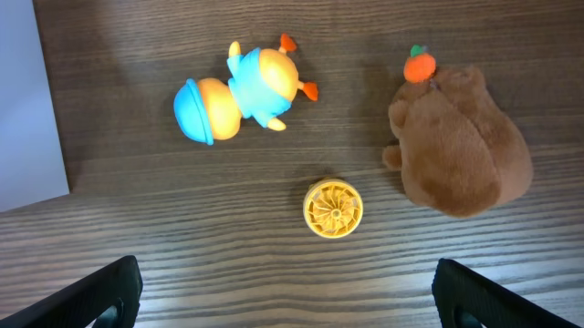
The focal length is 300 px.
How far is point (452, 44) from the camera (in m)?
0.263
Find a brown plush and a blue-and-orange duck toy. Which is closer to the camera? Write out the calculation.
Brown plush: pixel (461, 158), depth ≈ 18.9 cm
Blue-and-orange duck toy: pixel (213, 104), depth ≈ 22.5 cm
Compare the depths: 18.9 < 22.5
Answer: brown plush
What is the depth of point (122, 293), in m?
0.084
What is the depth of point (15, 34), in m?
0.256
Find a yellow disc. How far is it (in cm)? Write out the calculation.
Pixel: (333, 201)
Edges: (333, 179), (333, 238)
Apparent span = 238 - 179 = 59 px
Real span ≈ 5.1 cm
Distance from the camera = focal length × real span / apparent span = 300 × 5.1 / 59 = 25.9 cm
